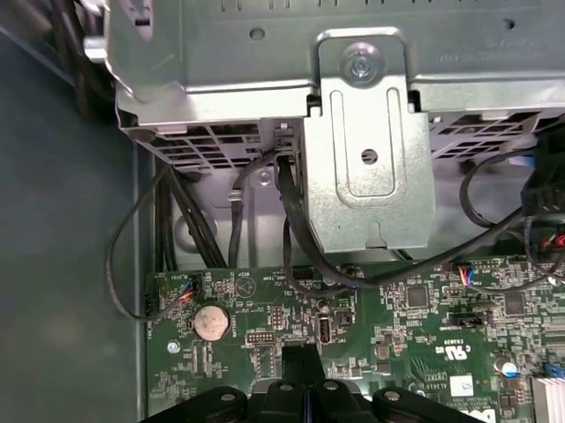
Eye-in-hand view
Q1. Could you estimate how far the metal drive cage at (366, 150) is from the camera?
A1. 13.4 cm

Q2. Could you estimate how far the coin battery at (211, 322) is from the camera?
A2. 20.2 cm

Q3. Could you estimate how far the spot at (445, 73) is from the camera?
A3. 13.6 cm

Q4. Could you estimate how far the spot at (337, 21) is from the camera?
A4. 13.8 cm

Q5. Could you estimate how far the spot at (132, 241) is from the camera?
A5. 20.2 cm

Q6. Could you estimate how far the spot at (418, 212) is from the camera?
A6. 13.1 cm

